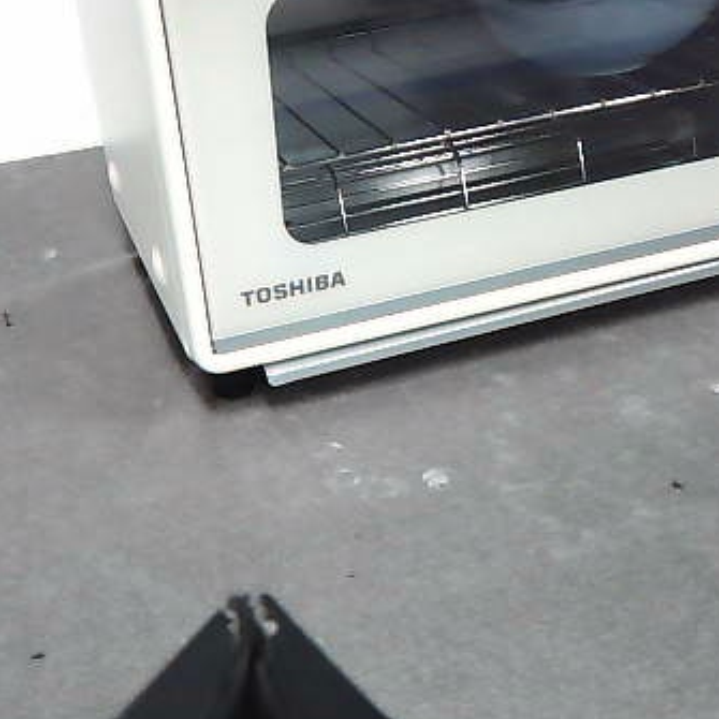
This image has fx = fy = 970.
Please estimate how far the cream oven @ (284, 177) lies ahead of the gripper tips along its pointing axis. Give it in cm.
25.4 cm or so.

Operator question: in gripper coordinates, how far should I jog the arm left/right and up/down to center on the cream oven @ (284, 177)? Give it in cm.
Move 1.1 cm right and 3.4 cm up.

